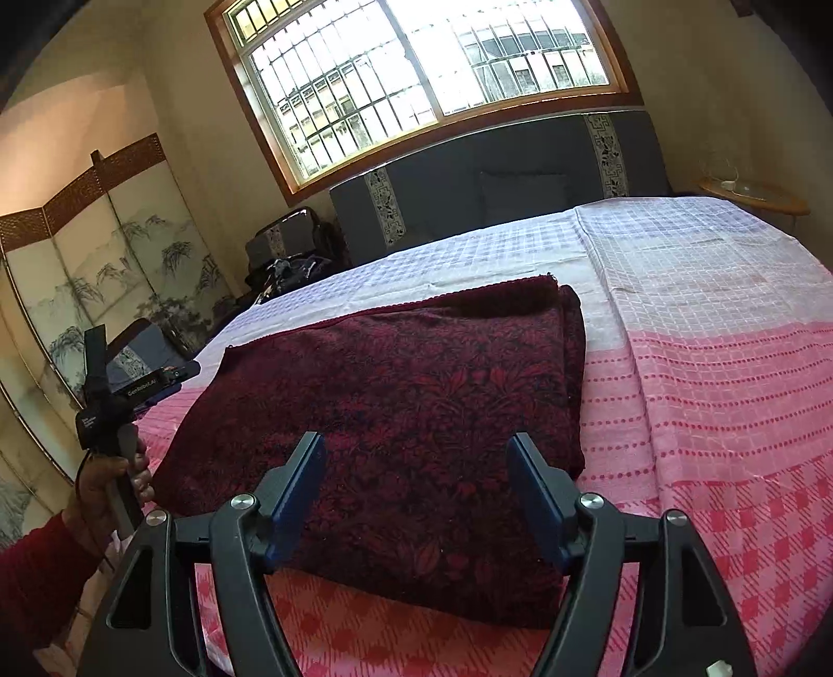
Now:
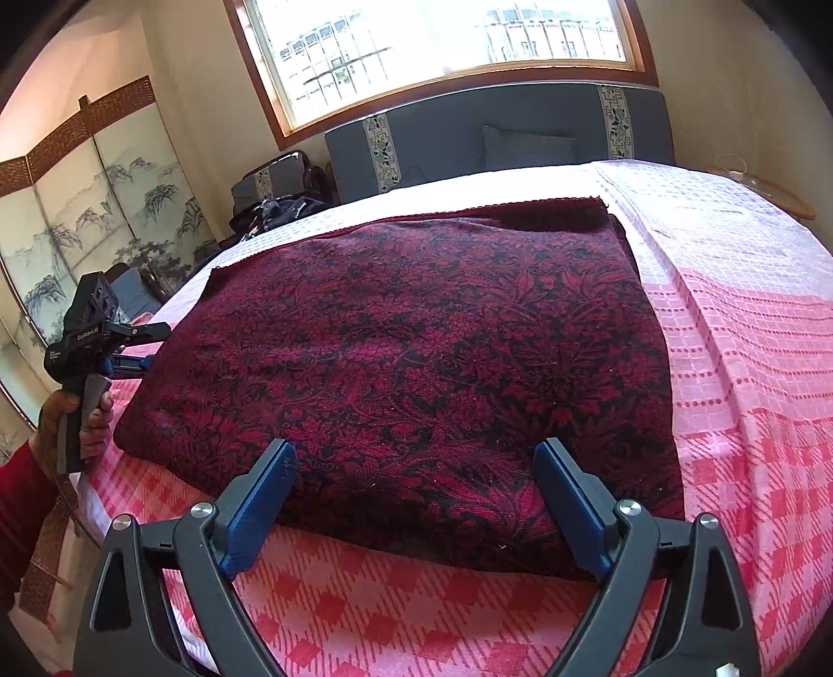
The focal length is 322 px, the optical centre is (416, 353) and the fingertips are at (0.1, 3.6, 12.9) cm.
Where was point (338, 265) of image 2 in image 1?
[322, 361]
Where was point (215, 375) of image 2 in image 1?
[231, 451]
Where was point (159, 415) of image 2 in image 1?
[187, 480]
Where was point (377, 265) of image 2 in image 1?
[350, 364]
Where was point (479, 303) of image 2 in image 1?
[418, 402]
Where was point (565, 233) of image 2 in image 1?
[510, 319]
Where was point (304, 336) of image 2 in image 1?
[294, 425]
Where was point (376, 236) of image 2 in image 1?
[352, 333]
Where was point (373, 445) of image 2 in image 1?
[327, 511]
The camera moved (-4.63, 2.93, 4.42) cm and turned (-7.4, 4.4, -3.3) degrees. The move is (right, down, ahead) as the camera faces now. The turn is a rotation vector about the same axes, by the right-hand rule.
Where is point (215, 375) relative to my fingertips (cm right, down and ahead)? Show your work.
Same point in image 1: (231, 451)
Lens distortion: too large to triangulate
Estimated depth ≈ 18.8 cm
Right of the camera ≈ -13.7 cm
Down from the camera ≈ 1.4 cm
From the fingertips = (right, down, depth) − fingertips = (-13.7, 1.4, 18.8) − (0.1, 3.6, 12.9) = (-13.8, -2.2, 5.9) cm
Would closing now pinch that exact spot? no
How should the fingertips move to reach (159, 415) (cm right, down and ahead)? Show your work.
Same point in image 1: (187, 480)
Lens distortion: too large to triangulate
Estimated depth ≈ 18.4 cm
Right of the camera ≈ -19.7 cm
Down from the camera ≈ 4.7 cm
From the fingertips = (right, down, depth) − fingertips = (-19.7, 4.7, 18.4) − (0.1, 3.6, 12.9) = (-19.8, 1.1, 5.5) cm
Would closing now pinch that exact spot? no
